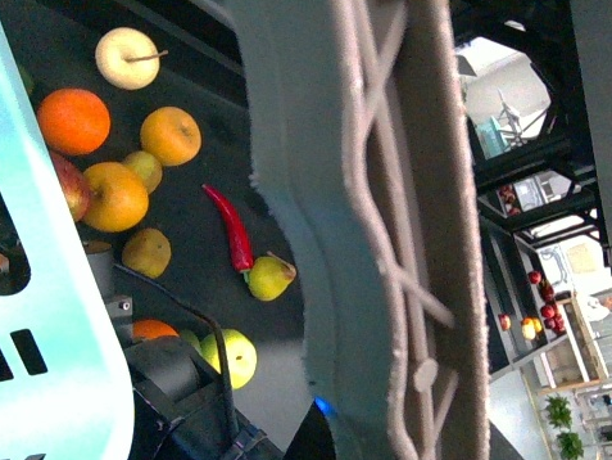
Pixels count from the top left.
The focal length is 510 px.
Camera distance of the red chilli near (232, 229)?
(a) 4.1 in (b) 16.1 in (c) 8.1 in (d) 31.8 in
(d)
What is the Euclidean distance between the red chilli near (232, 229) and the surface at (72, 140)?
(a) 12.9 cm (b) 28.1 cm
(b)
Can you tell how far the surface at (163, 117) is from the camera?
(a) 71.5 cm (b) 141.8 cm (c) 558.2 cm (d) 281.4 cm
(a)
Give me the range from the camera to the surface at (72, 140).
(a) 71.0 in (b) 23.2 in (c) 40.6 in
(b)
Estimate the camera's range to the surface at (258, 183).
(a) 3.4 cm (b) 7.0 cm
(b)
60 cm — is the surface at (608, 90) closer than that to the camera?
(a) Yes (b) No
(a)
